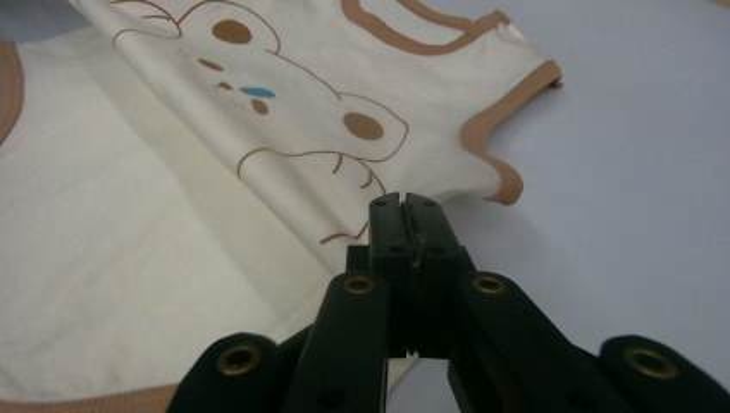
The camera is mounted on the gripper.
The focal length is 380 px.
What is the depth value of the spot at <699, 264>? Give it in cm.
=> The spot at <699, 264> sits about 16.1 cm away.
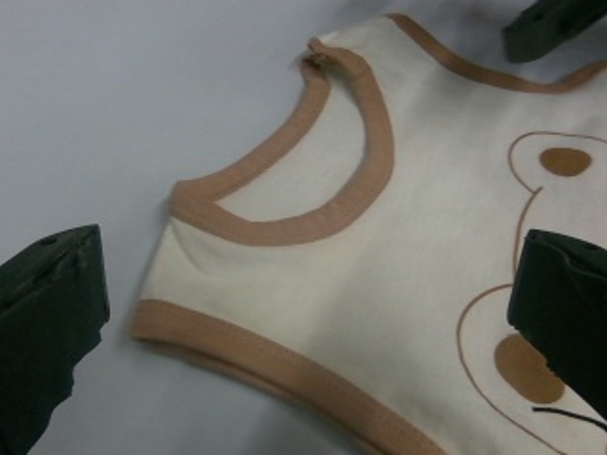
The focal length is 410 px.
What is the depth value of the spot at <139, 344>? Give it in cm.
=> The spot at <139, 344> sits about 12.9 cm away.
